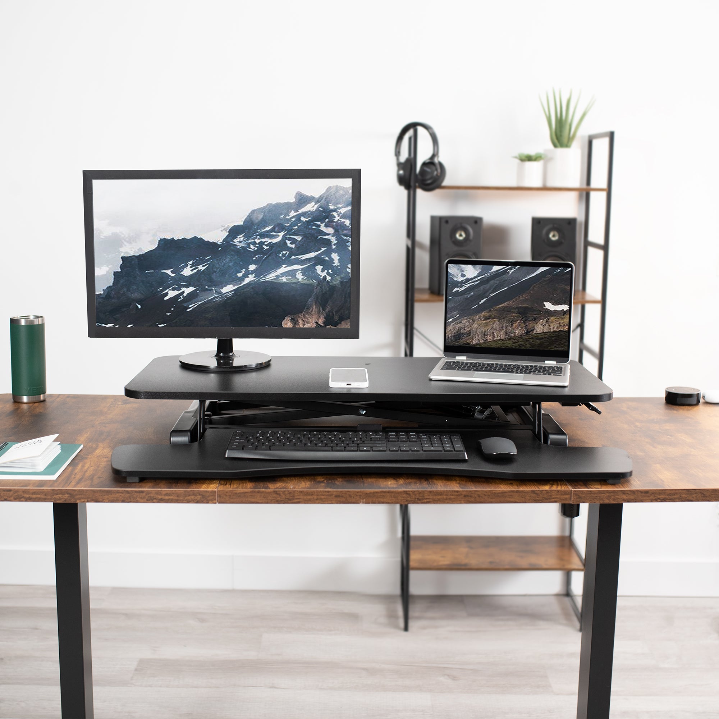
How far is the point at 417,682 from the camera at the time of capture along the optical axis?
7.73 ft

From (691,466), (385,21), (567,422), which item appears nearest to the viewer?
(691,466)

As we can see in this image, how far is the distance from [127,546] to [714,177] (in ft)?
8.32

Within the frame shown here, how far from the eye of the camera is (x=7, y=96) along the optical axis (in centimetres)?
267

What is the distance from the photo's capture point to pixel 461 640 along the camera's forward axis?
8.55 ft

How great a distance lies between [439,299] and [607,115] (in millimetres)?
911

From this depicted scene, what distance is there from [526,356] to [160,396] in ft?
2.88

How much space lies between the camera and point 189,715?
2.19 m

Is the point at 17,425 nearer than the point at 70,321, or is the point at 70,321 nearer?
the point at 17,425

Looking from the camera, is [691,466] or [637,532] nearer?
[691,466]

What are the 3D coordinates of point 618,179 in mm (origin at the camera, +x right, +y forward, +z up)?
(910, 2717, 630)

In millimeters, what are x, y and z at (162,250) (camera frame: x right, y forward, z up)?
(-468, 1839, 258)

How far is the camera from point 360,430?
5.65ft

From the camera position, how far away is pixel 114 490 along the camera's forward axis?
149 cm

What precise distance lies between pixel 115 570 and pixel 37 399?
111 cm

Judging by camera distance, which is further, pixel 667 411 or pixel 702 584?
pixel 702 584

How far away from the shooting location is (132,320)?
6.15ft

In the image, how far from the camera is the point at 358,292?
1.88 metres

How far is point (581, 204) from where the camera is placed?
274 cm

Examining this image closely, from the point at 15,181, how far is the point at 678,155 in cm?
232

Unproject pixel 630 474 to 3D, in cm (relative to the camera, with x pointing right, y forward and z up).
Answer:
(54, 154, -23)

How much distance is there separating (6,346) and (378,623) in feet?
5.49

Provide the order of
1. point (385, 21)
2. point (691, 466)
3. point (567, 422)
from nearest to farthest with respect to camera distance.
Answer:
point (691, 466) < point (567, 422) < point (385, 21)
